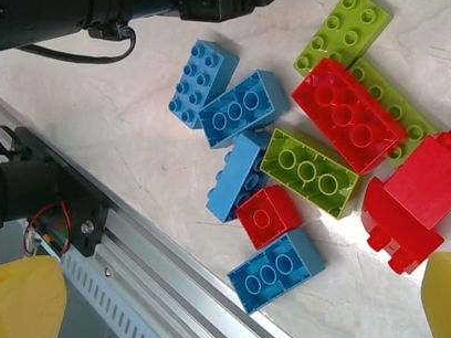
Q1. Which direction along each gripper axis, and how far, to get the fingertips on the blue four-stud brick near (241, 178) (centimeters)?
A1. right 0.2 cm, then down 9.6 cm, then forward 17.5 cm

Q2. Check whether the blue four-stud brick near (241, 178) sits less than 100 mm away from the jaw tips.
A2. no

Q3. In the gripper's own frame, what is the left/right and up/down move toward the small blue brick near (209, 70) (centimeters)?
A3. left 2.2 cm, then down 4.3 cm

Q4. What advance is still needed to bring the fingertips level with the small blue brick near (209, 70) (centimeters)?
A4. 24.0 cm

